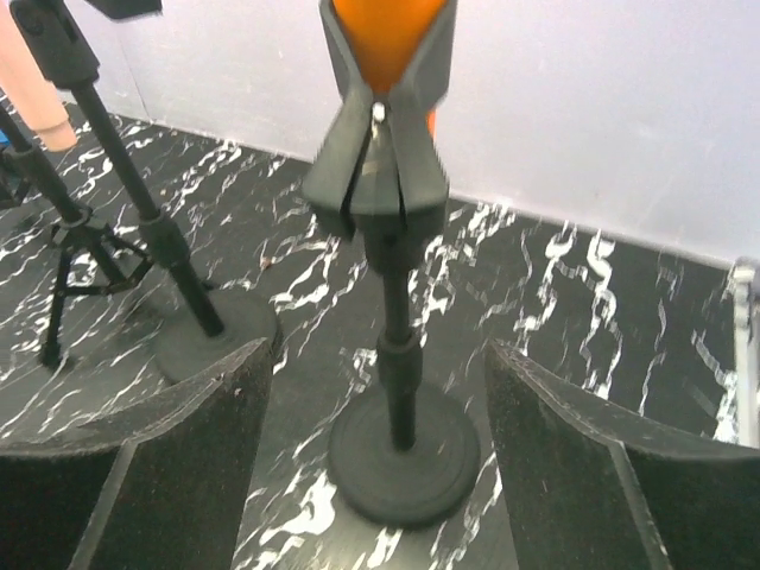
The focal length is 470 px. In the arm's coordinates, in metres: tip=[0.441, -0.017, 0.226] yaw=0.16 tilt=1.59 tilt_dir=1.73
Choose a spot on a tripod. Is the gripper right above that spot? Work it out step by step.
Tripod: pixel (230, 320)
Spot straight below the gripper: (395, 526)
Error right in the picture ≈ -0.141 m
Error up in the picture ≈ 0.168 m
Picture right, in the arm's axes = (cos(yaw), sin(yaw)) = (cos(0.16), sin(0.16)) = (0.987, 0.159)
Picture up, in the arm's axes = (-sin(yaw), cos(yaw)) = (-0.159, 0.987)
Move = error right × picture right + error up × picture up = -0.141 × (0.987, 0.159) + 0.168 × (-0.159, 0.987) = (-0.166, 0.143) m
Goal = tip + move = (0.441, -0.017) + (-0.166, 0.143) = (0.275, 0.126) m
Length of the move = √((-0.166)² + 0.143²) = 0.219 m
Lined up (within 0.02 m)? 0.219 ≥ 0.02, so no
